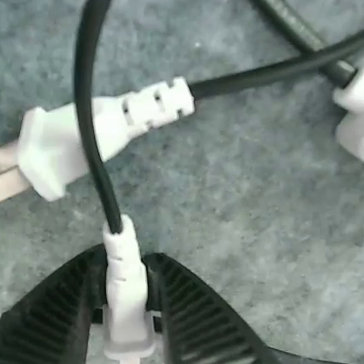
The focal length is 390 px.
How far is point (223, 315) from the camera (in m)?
0.098
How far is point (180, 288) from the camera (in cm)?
10.8
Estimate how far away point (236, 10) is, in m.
0.096
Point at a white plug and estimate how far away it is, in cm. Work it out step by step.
Position in the image: (124, 313)
Edge pixels: (106, 293), (146, 292)
Size in pixels = √((146 - 106)² + (293 - 292)²) = 40 px
Real size ≈ 1.1 cm
Depth = focal length × real size / size in pixels = 390 × 1.1 / 40 = 10.7 cm
